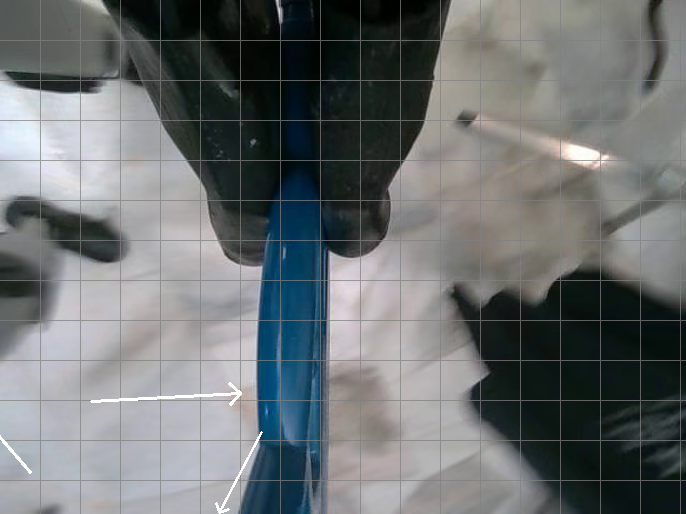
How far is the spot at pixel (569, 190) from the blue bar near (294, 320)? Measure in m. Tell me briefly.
Approximately 1.009m.

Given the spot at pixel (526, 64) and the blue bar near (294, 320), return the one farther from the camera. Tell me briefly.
The spot at pixel (526, 64), it's more distant.

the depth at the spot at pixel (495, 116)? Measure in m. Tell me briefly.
The depth is 0.854m.

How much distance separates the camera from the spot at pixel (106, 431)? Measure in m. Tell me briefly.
Roughly 0.868m from the viewpoint.

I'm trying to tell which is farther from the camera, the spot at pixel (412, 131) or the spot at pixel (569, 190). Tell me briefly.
Looks like the spot at pixel (569, 190).

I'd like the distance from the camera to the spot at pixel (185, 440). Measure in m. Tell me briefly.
Its depth is about 0.901m.

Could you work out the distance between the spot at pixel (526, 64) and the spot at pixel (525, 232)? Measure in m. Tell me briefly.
Around 0.340m, point to point.

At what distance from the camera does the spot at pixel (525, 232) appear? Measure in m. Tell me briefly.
About 0.933m from the camera.

